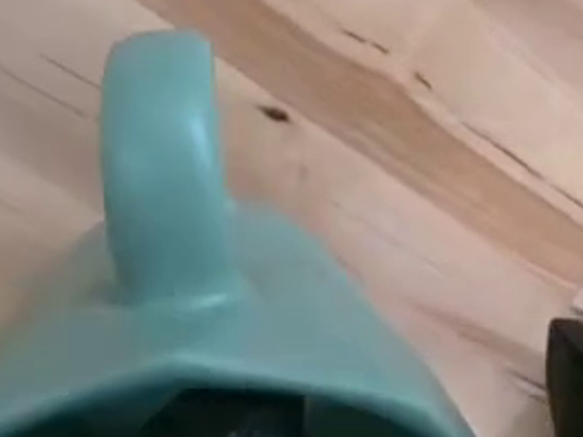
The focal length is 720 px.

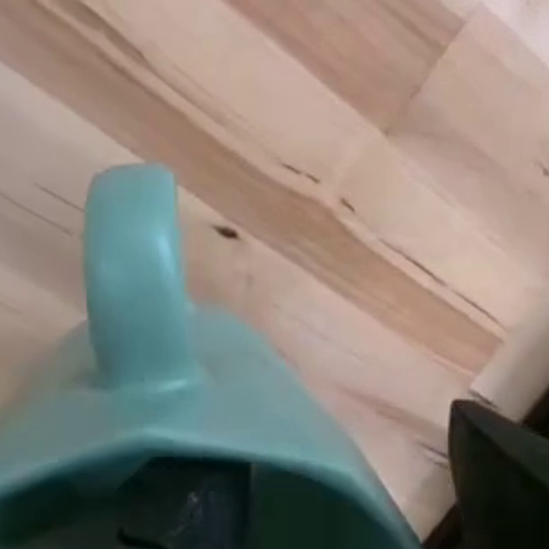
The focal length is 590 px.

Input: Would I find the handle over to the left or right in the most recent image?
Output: Left
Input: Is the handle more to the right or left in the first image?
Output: Left
